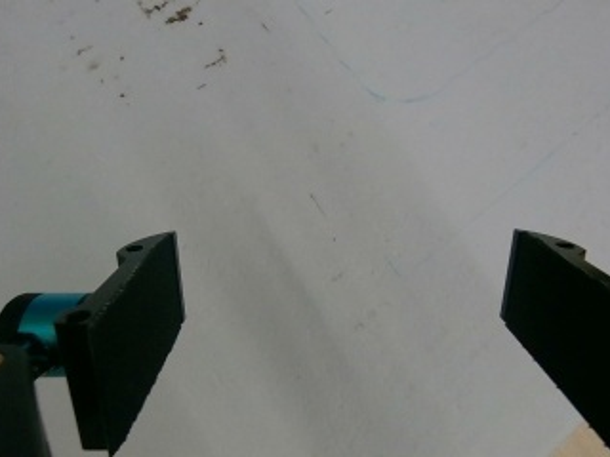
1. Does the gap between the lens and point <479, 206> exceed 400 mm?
no
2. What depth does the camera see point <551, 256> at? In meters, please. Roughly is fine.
0.09 m
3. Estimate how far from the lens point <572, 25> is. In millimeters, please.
274 mm
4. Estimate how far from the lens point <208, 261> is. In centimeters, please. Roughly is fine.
21 cm
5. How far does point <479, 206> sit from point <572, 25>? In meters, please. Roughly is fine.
0.15 m
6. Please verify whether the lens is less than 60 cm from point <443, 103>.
yes
